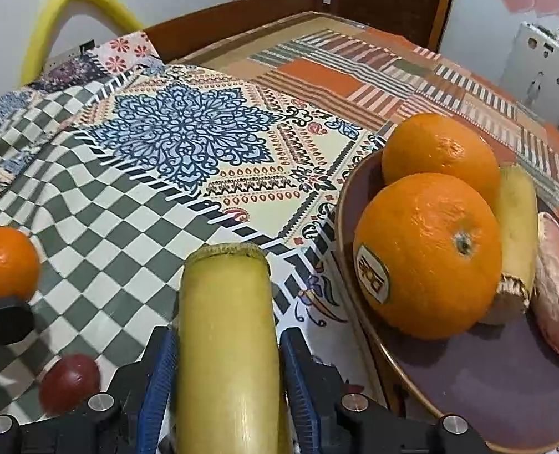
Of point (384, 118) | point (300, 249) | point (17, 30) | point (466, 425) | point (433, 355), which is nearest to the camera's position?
point (466, 425)

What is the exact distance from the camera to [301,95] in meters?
0.654

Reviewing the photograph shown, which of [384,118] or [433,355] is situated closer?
[433,355]

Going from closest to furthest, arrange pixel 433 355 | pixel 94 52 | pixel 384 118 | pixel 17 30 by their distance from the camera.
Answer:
pixel 433 355, pixel 94 52, pixel 384 118, pixel 17 30

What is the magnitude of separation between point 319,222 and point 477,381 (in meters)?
0.116

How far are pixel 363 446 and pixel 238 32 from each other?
98.6 centimetres

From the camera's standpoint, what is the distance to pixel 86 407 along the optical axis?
2.53 inches

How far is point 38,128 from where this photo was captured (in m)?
0.251

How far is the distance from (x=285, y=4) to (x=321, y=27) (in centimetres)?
14.0

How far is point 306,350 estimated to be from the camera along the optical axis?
0.103m

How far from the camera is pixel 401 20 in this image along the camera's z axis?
2.114 metres

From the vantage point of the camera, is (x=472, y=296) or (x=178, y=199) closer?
(x=472, y=296)

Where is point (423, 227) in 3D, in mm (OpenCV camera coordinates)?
(47, -1, 106)

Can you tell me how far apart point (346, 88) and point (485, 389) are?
0.685 metres

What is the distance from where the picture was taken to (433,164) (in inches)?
5.64

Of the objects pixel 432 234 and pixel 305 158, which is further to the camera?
pixel 305 158

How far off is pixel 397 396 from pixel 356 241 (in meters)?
0.069

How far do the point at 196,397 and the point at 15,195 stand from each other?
18.2 cm

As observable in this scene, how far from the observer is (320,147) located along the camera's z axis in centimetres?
23.4

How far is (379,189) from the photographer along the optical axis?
18.5 centimetres

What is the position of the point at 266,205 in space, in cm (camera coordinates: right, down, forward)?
(-0.7, -1.2, 19.1)

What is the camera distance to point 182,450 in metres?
0.086

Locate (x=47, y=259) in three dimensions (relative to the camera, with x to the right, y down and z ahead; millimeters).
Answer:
(-116, 15, 144)
